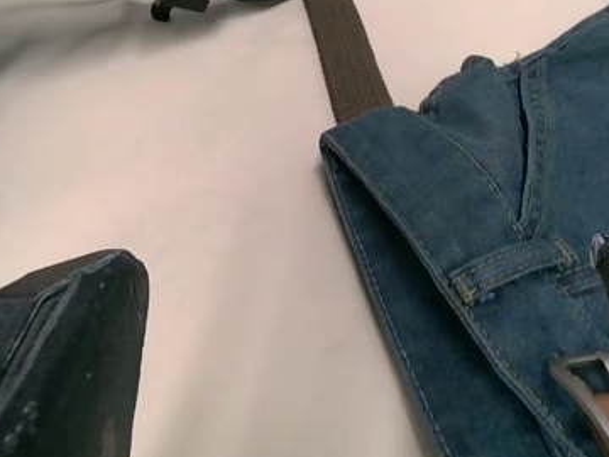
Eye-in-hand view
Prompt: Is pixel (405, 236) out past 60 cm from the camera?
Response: No

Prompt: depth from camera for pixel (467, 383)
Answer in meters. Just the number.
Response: 0.219

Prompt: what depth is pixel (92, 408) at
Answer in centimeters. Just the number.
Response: 7.4

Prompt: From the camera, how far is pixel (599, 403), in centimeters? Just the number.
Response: 19.3

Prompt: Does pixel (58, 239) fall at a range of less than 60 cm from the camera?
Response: Yes

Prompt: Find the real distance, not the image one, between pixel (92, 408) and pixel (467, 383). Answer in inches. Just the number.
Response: 6.6

